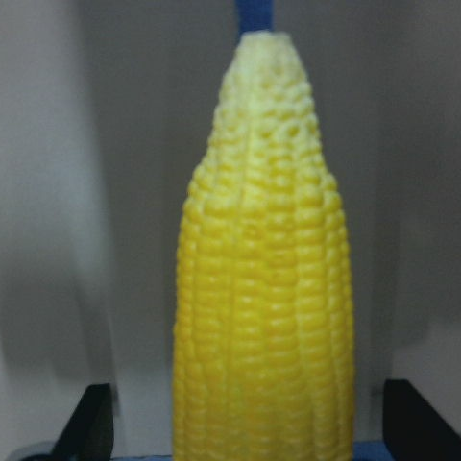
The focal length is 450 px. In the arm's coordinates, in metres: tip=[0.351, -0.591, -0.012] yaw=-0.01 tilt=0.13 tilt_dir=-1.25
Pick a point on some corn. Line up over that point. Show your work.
Corn: pixel (263, 370)
Spot straight below the gripper: (243, 387)
Error right in the image ≈ 0.000 m
Error up in the image ≈ 0.034 m
Image right, in the arm's axes = (cos(yaw), sin(yaw)) = (cos(-0.01), sin(-0.01)) = (1.000, -0.010)
Image up, in the arm's axes = (-sin(yaw), cos(yaw)) = (0.010, 1.000)
Move = error right * image right + error up * image up = 0.000 * (1.000, -0.010) + 0.034 * (0.010, 1.000) = (0.000, 0.034) m
Target = tip + move = (0.351, -0.591) + (0.000, 0.034) = (0.351, -0.557) m
Length of the move = sqrt(0.000^2 + 0.034^2) = 0.034 m
Lined up before moving (within 0.02 m)? 0.034 >= 0.02, so no
